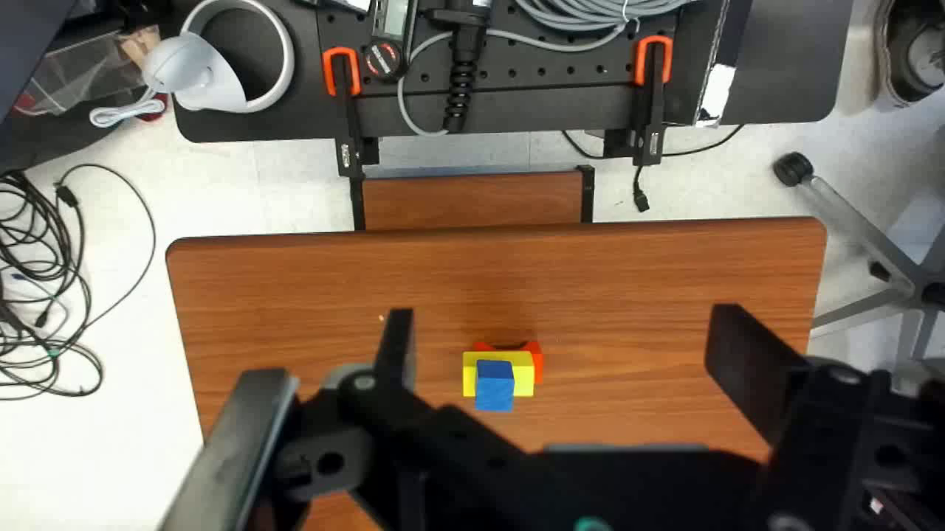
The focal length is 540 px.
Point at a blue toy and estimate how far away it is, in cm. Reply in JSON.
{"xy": [493, 371], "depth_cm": 44.9}
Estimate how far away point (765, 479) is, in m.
0.079
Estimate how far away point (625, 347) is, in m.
0.525
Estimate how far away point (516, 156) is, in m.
1.173
